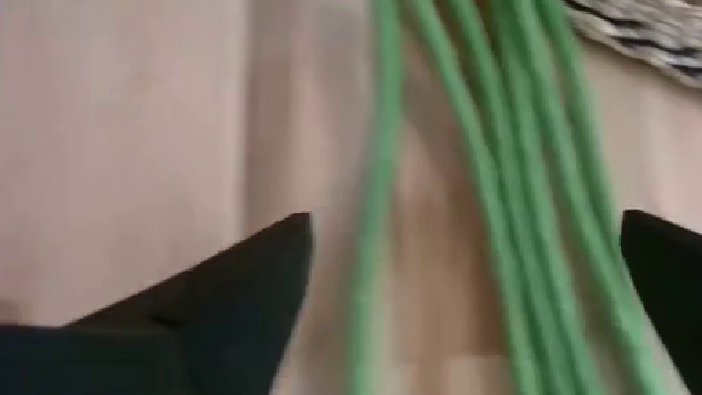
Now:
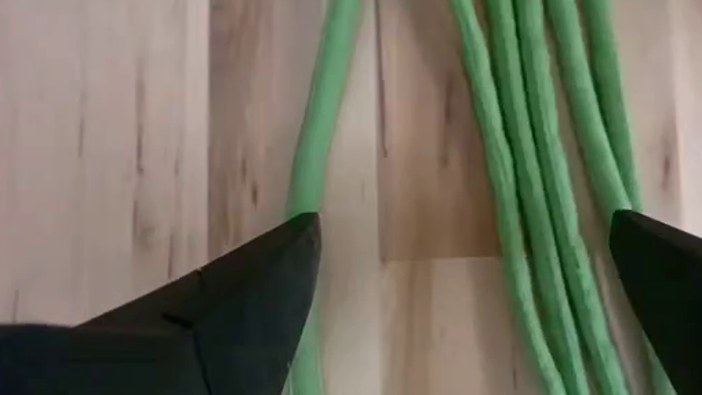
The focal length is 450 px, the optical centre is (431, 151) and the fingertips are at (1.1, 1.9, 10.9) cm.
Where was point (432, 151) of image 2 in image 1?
[442, 259]
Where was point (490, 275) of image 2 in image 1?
[496, 372]
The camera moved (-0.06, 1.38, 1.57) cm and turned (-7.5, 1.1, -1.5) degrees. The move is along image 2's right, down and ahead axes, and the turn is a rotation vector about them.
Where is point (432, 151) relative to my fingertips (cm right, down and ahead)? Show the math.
Match in image 1: (442, 259)
Lens distortion: small
Without the rotation = (442, 259) rotated by (7.5, -1.1, 1.5) degrees = (431, 198)
Disparity in y = 198 - 151 = 47 px
Pixels from centre = 198 - 151 = 47 px
Depth = (focal length * move down - pixels from centre * move ahead) / disparity = (450 * 1.38 - 47 * 1.57) / 47 = (621 - 73.79) / 47 = 547.21 / 47 = 11.6 cm
Right of the camera = (x - centre x) * depth / focal length = (432 - 431) * 11.6 / 450 = 0.0 cm
Down from the camera = (y - centre y) * depth / focal length = (151 - 151) * 11.6 / 450 = 0.0 cm
From the fingertips = (right, down, depth) - fingertips = (0.0, 0.0, 11.6) - (1.1, 1.9, 10.9) = (-1.1, -1.9, 0.7) cm
Between the fingers? maybe
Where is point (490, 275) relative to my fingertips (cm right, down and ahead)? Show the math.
Match in image 1: (496, 372)
Lens distortion: small
Without the rotation = (496, 372) rotated by (7.5, -1.1, 1.5) degrees = (479, 304)
Disparity in y = 304 - 275 = 29 px
Pixels from centre = 304 - 151 = 153 px
Depth = (focal length * move down - pixels from centre * move ahead) / disparity = (450 * 1.38 - 153 * 1.57) / 29 = (621 - 240.21) / 29 = 380.79 / 29 = 13.1 cm
Right of the camera = (x - centre x) * depth / focal length = (490 - 431) * 13.1 / 450 = 1.7 cm
Down from the camera = (y - centre y) * depth / focal length = (275 - 151) * 13.1 / 450 = 3.6 cm
From the fingertips = (right, down, depth) - fingertips = (1.7, 3.6, 13.1) - (1.1, 1.9, 10.9) = (0.6, 1.7, 2.2) cm
Between the fingers? no
